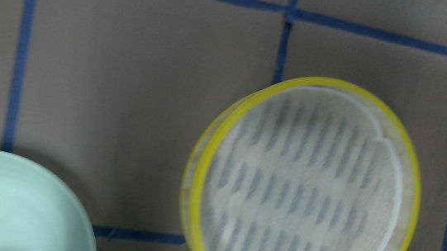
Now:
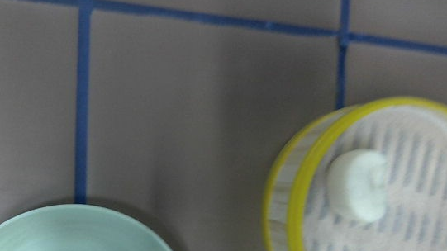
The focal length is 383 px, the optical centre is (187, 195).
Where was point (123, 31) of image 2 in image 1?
out of view
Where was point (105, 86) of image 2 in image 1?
out of view
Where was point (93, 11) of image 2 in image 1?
out of view
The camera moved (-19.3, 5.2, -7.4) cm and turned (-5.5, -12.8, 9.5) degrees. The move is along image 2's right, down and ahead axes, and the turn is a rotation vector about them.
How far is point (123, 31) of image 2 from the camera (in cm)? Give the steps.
Match in image 1: out of view, so can't triangulate
Estimated depth ~ 29.2 cm
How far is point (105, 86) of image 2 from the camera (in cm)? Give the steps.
Match in image 1: out of view, so can't triangulate
Estimated depth ~ 29.4 cm
